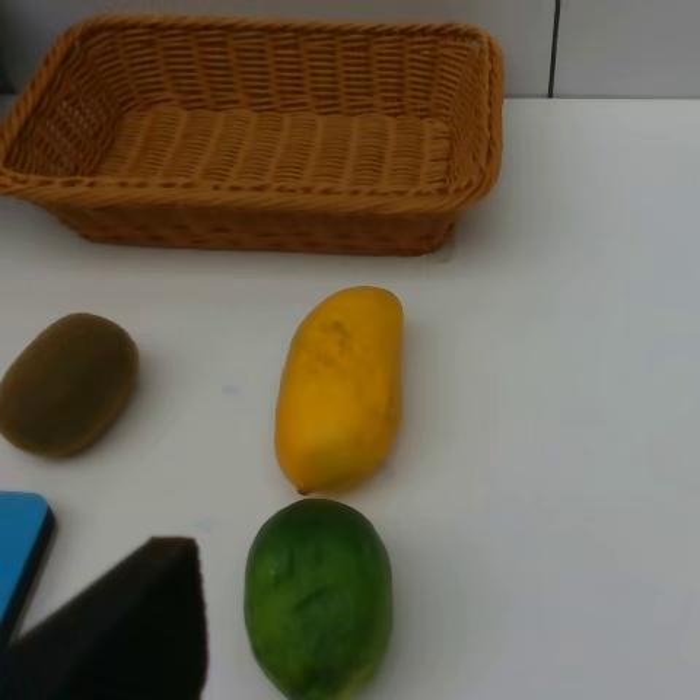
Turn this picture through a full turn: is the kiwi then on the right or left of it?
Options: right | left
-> left
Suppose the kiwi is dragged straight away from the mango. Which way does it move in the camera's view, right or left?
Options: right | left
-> left
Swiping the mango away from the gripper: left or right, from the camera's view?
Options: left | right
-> left
